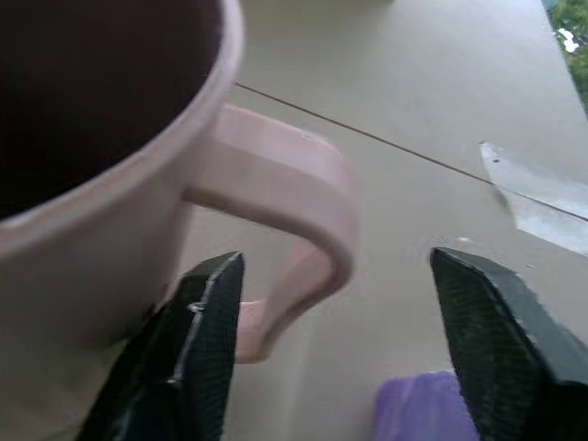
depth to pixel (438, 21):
31 centimetres
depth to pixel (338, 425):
13 centimetres
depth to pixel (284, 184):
6 centimetres
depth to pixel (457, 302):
8 centimetres
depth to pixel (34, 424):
8 centimetres
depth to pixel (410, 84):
25 centimetres
